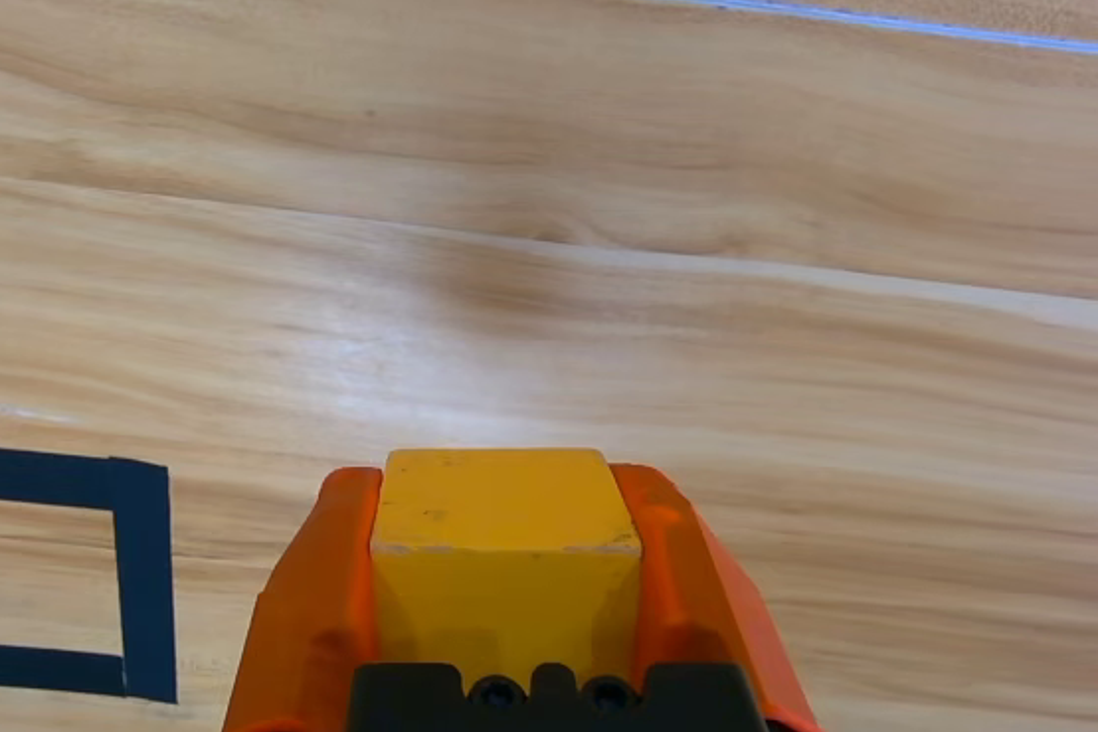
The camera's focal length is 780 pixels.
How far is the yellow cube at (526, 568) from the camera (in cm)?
11.2
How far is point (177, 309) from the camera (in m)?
0.238
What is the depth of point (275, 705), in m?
0.089
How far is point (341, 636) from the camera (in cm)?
9.8
